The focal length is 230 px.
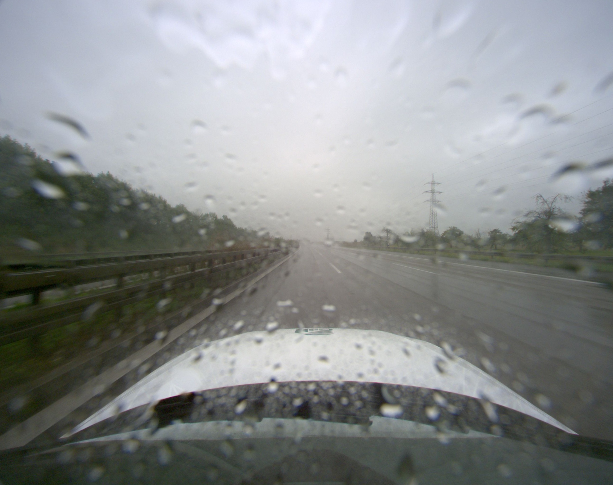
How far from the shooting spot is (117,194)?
116 feet

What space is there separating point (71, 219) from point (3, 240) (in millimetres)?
9875

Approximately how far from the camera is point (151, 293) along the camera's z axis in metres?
4.81

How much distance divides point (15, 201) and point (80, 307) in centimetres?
3344

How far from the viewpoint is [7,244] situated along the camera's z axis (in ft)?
68.3

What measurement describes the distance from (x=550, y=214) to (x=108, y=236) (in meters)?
58.4

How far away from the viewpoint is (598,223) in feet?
71.6

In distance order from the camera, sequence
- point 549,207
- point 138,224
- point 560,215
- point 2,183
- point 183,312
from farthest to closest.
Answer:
point 138,224 > point 549,207 > point 560,215 > point 2,183 > point 183,312

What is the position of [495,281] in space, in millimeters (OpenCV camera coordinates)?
(6842, 1456, 8479)

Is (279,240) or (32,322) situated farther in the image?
(279,240)

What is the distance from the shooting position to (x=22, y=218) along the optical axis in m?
23.4

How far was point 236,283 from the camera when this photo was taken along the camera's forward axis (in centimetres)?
841

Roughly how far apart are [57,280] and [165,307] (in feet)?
6.79

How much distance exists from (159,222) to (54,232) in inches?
884

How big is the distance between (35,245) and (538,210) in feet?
192

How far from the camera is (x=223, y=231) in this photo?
11864mm

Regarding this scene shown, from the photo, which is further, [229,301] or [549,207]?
[549,207]

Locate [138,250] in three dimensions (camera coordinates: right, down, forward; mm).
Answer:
(-25969, 1378, 34537)

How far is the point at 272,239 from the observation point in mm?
27700

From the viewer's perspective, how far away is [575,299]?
565cm

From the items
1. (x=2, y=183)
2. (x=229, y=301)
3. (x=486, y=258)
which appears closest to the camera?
(x=229, y=301)

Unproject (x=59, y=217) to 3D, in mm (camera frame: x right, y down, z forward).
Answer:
(-32205, -3056, 29387)

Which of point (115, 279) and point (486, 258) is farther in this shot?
point (486, 258)
